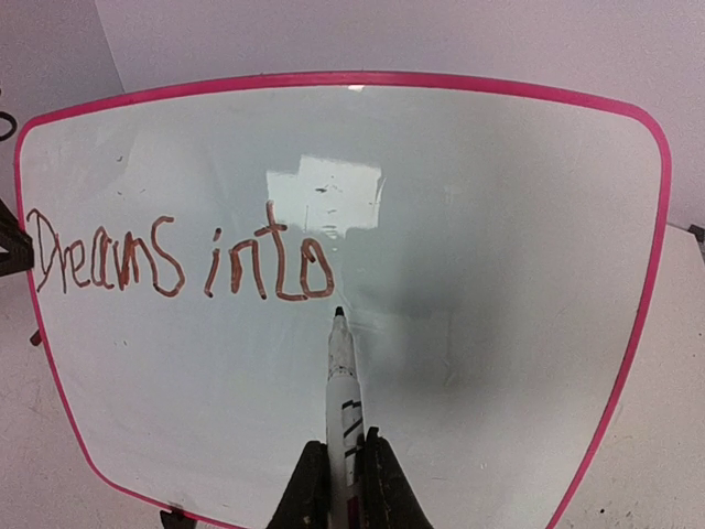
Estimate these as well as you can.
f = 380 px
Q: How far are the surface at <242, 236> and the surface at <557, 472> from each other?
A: 0.216 m
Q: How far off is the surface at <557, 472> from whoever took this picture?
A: 0.174 m
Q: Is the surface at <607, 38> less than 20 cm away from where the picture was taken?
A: No
